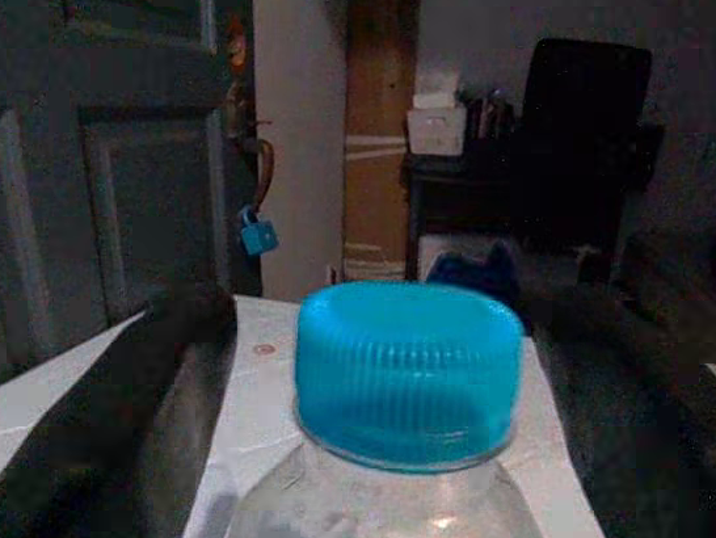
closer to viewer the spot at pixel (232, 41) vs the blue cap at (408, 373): blue cap at (408, 373)
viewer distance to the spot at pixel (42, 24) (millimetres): 455
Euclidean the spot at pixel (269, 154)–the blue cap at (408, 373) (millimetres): 764
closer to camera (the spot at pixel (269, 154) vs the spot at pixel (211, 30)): spot at pixel (211, 30)
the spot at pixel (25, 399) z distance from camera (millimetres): 436
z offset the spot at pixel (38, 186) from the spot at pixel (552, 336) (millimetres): 388
